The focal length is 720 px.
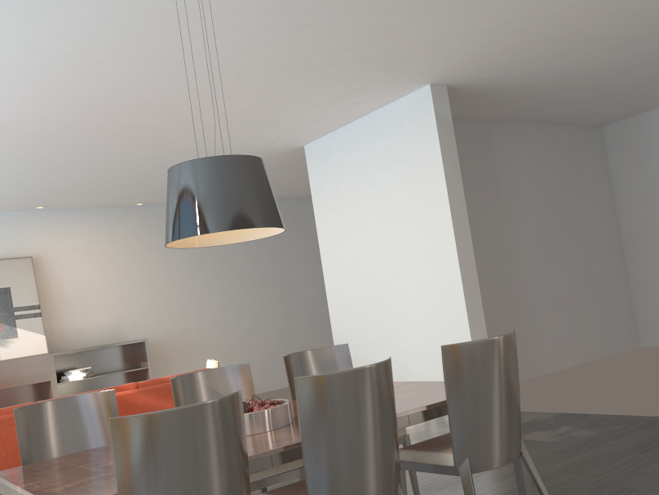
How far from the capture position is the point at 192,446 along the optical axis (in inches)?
92.5

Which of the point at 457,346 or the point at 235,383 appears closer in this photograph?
the point at 457,346

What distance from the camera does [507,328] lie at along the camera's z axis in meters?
8.44

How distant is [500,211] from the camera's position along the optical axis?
28.4 ft

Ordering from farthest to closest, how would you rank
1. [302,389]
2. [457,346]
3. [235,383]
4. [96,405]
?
1. [235,383]
2. [96,405]
3. [457,346]
4. [302,389]

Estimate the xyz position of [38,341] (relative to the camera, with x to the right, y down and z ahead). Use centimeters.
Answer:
(-382, 123, 968)

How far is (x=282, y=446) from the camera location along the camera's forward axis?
2769 mm

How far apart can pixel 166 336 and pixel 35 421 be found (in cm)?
757

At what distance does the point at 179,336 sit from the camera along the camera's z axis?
437 inches

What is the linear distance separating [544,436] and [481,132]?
4.36 meters

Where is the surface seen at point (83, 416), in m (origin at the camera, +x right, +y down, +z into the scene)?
(-1.23, 0.84, 3.67)

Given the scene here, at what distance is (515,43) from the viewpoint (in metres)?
6.03

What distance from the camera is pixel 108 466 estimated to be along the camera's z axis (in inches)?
116

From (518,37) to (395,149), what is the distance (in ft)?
5.99

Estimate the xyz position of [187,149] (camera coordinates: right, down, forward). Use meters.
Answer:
(-1.54, -1.07, 8.01)

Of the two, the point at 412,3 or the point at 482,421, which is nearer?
the point at 482,421

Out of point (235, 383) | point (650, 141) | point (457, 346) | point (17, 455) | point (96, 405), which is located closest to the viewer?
point (457, 346)

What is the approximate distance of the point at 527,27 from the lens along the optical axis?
5671 mm

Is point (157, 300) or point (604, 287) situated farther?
point (157, 300)

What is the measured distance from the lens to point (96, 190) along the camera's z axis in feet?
31.2

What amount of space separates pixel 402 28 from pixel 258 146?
3362 mm

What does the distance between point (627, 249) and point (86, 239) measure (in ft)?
25.2

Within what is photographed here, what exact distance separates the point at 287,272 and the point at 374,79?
630cm
